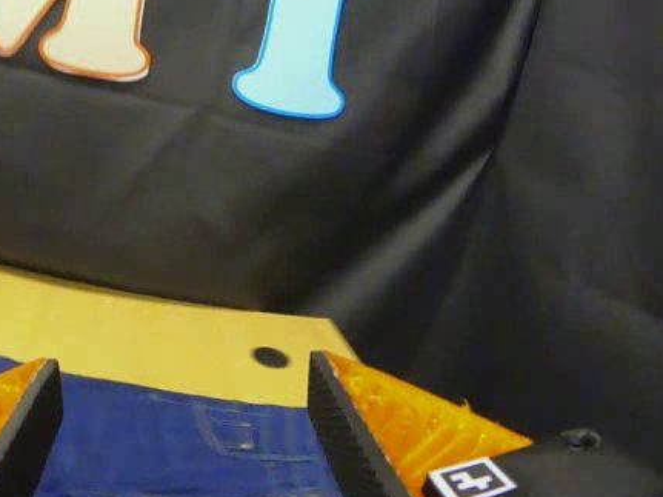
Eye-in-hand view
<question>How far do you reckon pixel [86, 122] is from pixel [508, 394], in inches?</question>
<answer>36.0 in</answer>
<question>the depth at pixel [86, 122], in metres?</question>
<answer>0.529 m</answer>
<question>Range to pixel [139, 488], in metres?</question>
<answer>0.346 m</answer>
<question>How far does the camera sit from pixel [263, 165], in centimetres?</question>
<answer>66.9 cm</answer>
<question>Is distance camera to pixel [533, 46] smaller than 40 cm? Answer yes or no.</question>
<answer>no</answer>
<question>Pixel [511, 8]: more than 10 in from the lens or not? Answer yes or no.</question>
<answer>yes</answer>
